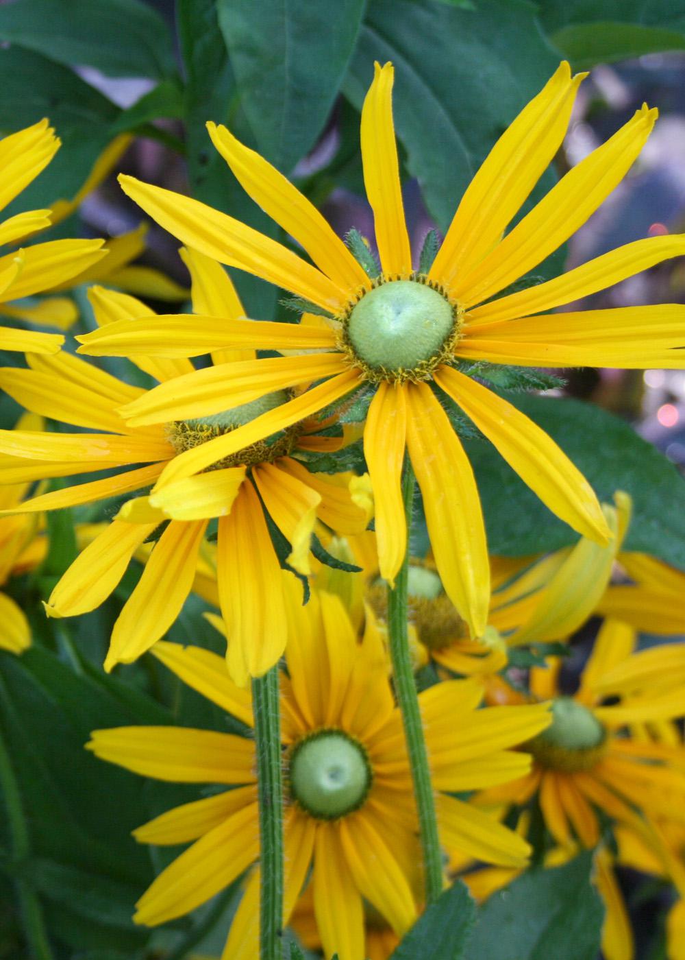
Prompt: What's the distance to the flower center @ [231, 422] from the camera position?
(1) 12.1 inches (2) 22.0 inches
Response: (1) 12.1 inches

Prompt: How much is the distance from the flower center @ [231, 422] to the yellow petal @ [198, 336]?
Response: 1.0 inches

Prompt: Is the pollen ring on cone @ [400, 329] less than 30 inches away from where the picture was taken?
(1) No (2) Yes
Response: (2) Yes

